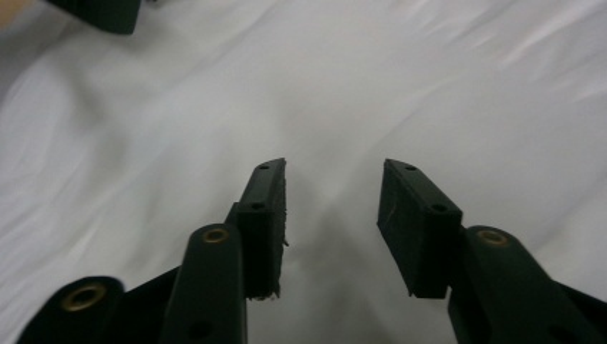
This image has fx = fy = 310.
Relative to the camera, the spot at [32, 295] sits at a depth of 160 millimeters.
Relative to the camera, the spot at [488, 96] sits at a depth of 187 millimeters.
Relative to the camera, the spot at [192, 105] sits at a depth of 207 millimeters.
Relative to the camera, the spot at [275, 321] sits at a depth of 141 millimeters.
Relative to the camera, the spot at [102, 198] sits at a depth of 185 millimeters.
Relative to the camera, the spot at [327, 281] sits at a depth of 145 millimeters.
